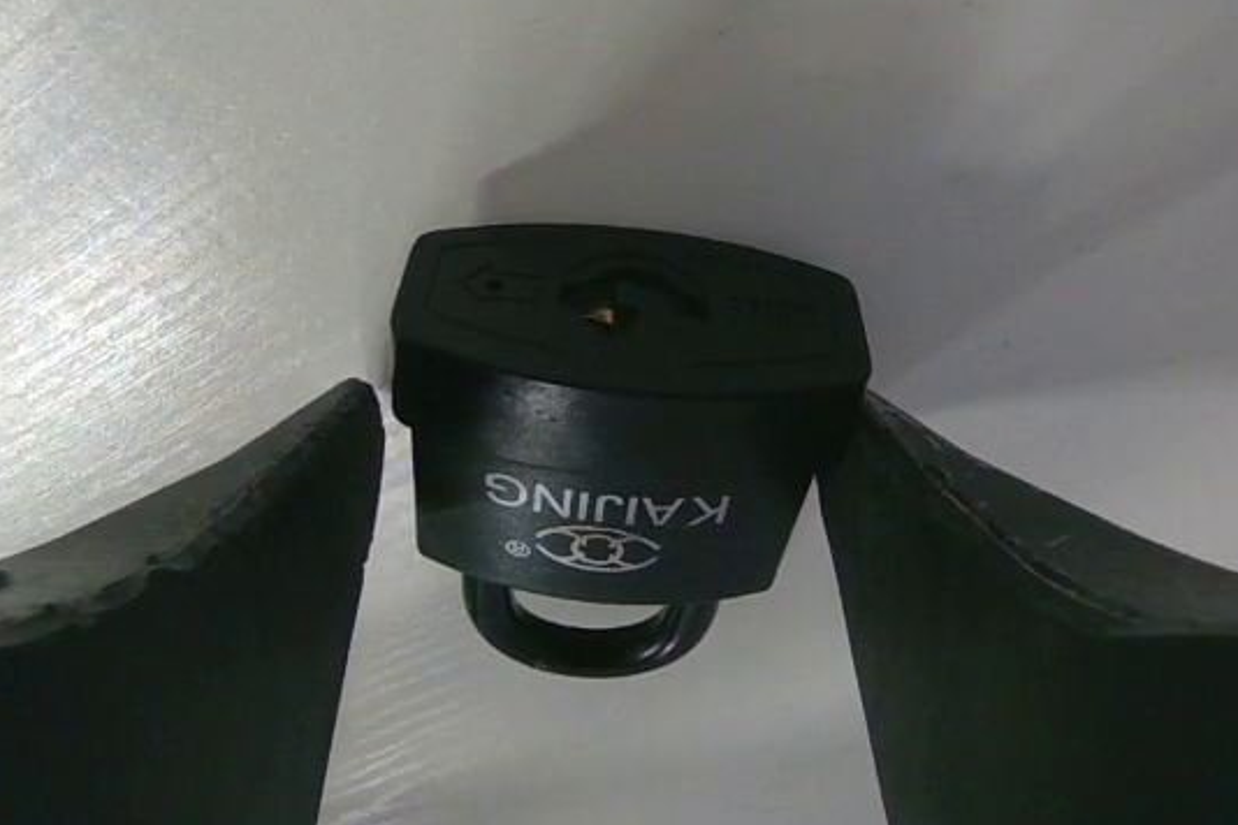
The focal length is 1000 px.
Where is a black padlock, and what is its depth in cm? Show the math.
Pixel: (634, 362)
Edge pixels: (413, 450), (840, 450)
Span in pixels = 840 - 413 = 427 px
Physical span ≈ 5.3 cm
Distance from the camera = focal length * physical span / span in pixels = 1000 * 5.3 / 427 = 12.4 cm
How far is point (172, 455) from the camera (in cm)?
16.8
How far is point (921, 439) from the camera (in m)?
0.113
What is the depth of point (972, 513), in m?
0.091
